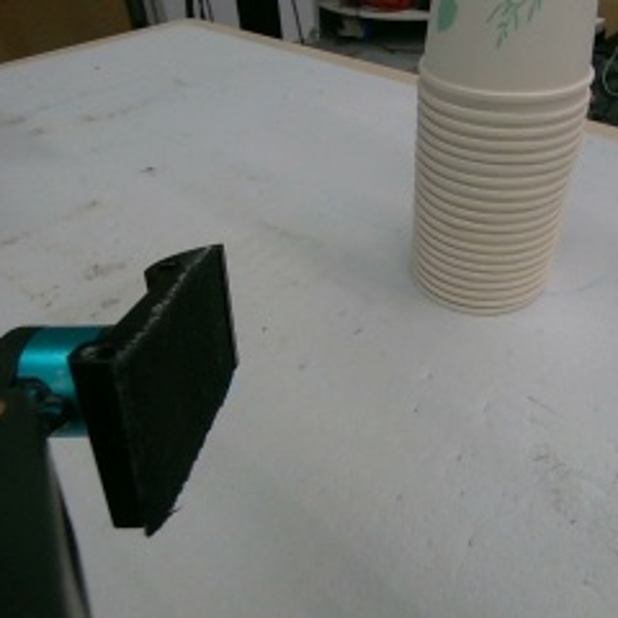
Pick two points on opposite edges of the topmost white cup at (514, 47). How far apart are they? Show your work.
True size ~ 6.2 cm
Edges: (426, 47), (590, 47)
Size in the image = 590 - 426 = 164 px
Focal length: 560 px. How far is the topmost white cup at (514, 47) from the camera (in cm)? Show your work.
Distance from the camera = focal length * true size / size in the image = 560 * 6.2 / 164 = 21.2 cm
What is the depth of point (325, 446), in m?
0.22
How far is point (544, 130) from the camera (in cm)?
21.6
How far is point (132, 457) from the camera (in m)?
0.07
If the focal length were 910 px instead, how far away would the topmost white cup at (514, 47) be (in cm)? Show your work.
Distance from the camera = focal length * true size / size in the image = 910 * 6.2 / 164 = 34.4 cm
